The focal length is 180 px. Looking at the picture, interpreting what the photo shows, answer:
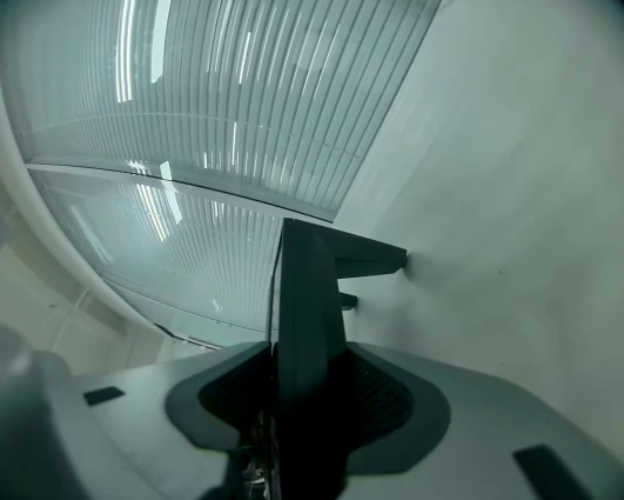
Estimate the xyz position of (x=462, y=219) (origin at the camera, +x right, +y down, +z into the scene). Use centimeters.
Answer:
(11.3, -2.4, 11.0)

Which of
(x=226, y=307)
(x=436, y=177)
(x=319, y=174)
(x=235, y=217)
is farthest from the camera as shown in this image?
(x=226, y=307)

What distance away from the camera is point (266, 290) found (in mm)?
742

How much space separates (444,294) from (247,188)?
436 mm

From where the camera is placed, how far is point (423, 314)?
0.410ft

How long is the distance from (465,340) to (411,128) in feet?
0.808

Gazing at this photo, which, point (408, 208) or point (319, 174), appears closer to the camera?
point (408, 208)

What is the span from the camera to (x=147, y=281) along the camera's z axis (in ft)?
2.791

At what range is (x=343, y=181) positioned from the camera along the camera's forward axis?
39.1cm

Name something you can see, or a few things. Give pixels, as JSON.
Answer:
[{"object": "telephone", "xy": [306, 317]}]

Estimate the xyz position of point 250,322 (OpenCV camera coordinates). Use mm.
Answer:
(-399, 473, 1065)

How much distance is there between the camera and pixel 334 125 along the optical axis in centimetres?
30.6

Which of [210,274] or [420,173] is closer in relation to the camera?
[420,173]

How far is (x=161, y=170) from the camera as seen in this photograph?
374 mm

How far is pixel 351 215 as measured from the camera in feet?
1.100

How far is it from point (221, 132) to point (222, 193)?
0.469 feet

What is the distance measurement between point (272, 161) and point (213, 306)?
929mm

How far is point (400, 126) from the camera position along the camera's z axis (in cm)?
22.5
